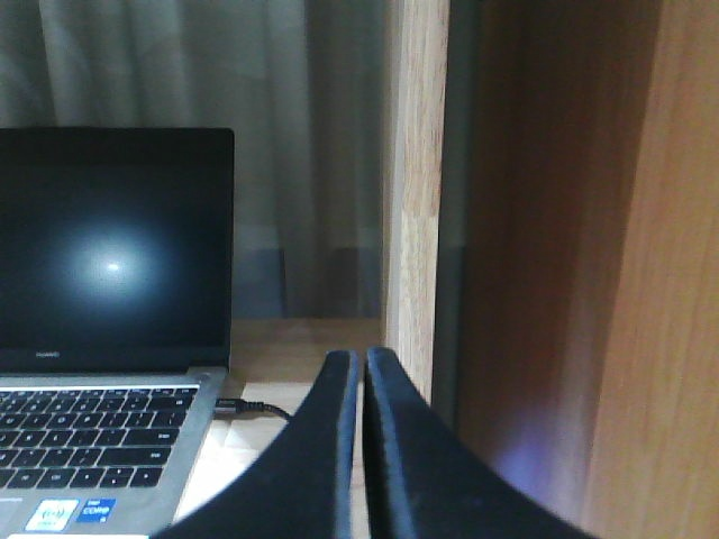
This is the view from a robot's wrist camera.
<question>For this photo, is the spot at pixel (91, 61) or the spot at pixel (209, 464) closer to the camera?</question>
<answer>the spot at pixel (209, 464)</answer>
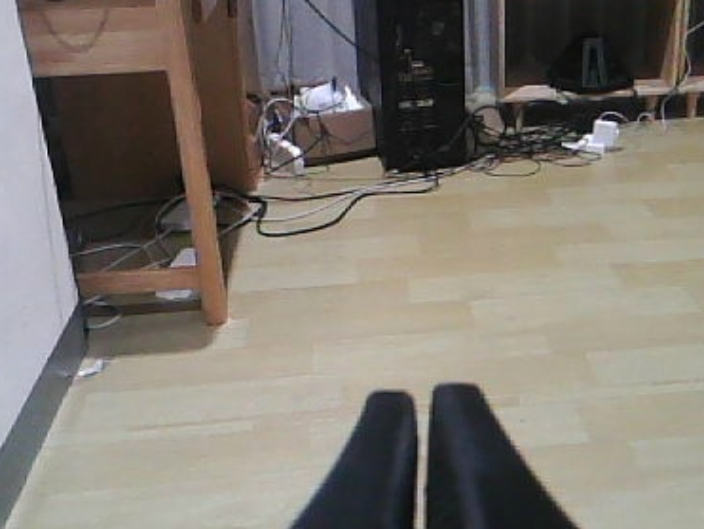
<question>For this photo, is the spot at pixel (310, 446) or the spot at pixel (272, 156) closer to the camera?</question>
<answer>the spot at pixel (310, 446)</answer>
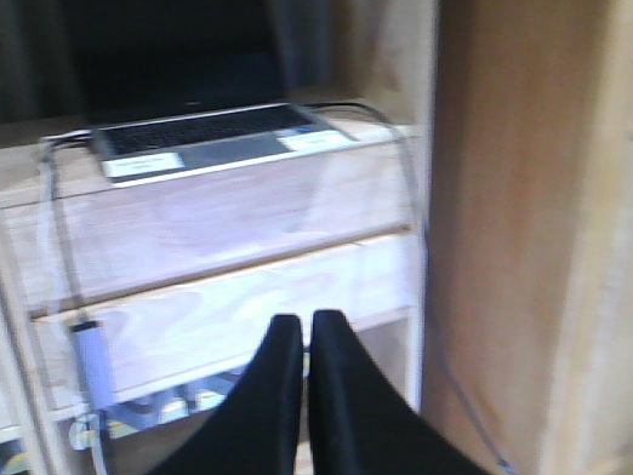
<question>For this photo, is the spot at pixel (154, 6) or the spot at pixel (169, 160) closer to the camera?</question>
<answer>the spot at pixel (169, 160)</answer>
